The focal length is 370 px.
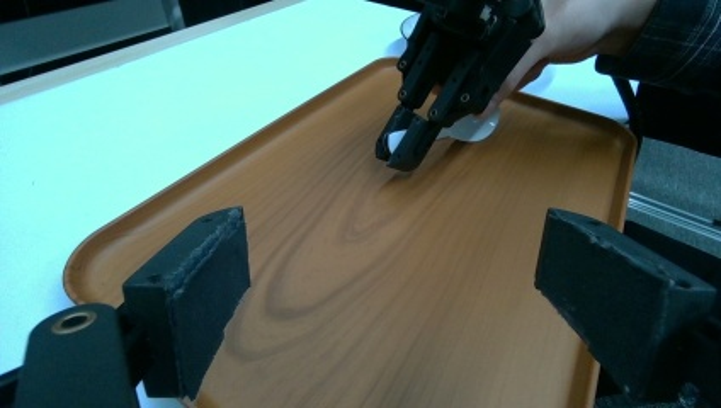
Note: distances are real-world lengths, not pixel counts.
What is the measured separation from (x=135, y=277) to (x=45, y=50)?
1.865 meters

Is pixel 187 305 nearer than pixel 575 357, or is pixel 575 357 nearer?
pixel 187 305

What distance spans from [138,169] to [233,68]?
184 millimetres

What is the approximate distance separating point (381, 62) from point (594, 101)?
23.2 cm

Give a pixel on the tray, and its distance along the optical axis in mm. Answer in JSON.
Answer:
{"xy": [323, 255], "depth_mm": 231}

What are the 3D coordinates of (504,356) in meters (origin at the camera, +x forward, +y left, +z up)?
(0.189, -0.074, -0.078)

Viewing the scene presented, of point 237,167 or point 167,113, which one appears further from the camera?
point 167,113

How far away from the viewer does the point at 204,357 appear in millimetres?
75

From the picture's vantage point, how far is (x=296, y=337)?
19.2cm

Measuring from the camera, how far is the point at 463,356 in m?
0.189

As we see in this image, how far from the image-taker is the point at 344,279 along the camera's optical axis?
0.716 feet

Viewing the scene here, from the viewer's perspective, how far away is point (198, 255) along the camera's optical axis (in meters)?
0.073

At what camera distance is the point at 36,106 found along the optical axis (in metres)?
0.344

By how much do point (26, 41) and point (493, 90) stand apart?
5.899 ft

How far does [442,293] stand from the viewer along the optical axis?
0.215 meters

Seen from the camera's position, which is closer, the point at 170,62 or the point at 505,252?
the point at 505,252

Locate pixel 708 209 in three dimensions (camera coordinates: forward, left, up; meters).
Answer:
(1.308, -1.240, -0.020)

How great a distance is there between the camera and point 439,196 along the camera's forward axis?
0.899ft
